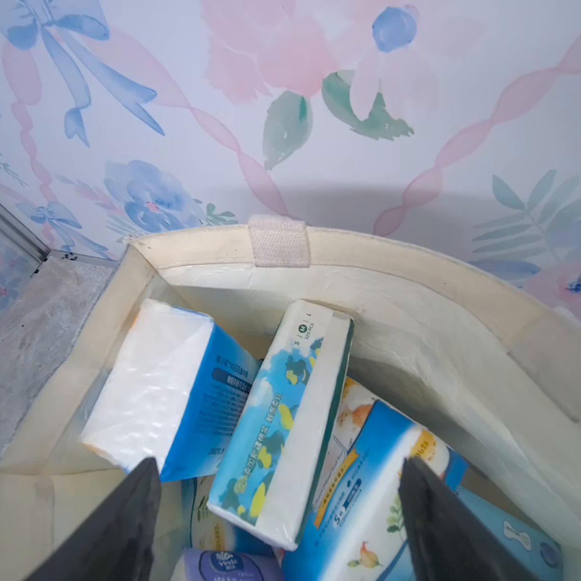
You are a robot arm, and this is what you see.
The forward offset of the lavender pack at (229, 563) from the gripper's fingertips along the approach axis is 60 mm.
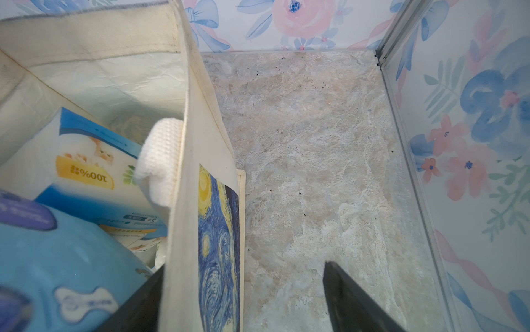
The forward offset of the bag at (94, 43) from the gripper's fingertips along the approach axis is 96 mm.
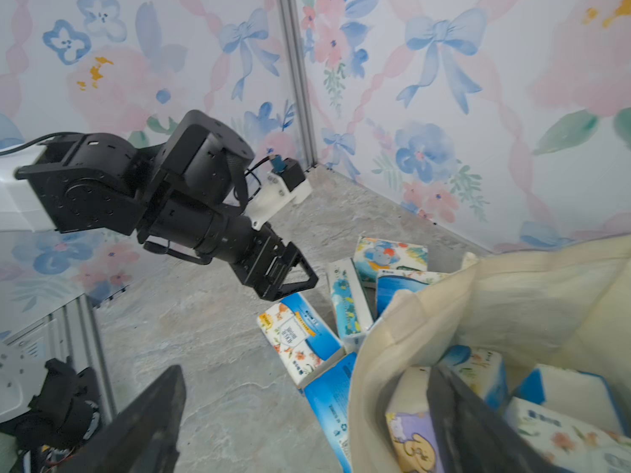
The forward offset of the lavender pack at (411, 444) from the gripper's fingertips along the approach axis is 71 mm.
